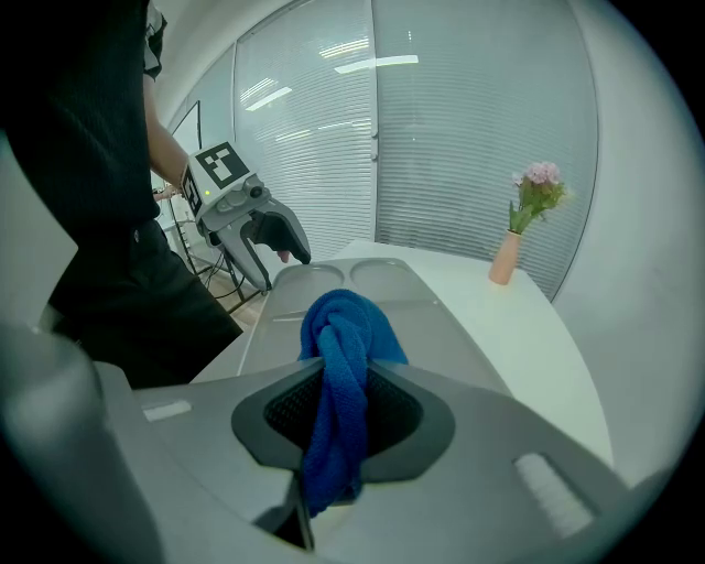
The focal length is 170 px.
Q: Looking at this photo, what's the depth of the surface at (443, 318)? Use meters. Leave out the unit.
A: 0.152
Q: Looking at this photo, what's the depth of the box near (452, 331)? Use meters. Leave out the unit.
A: 0.141
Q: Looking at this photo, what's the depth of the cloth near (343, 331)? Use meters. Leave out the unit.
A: 0.100
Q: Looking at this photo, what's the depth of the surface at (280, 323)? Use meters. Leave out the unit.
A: 0.152
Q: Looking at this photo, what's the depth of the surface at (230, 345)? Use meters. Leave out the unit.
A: 0.211
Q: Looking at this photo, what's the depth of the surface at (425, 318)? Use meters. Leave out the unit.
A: 0.154
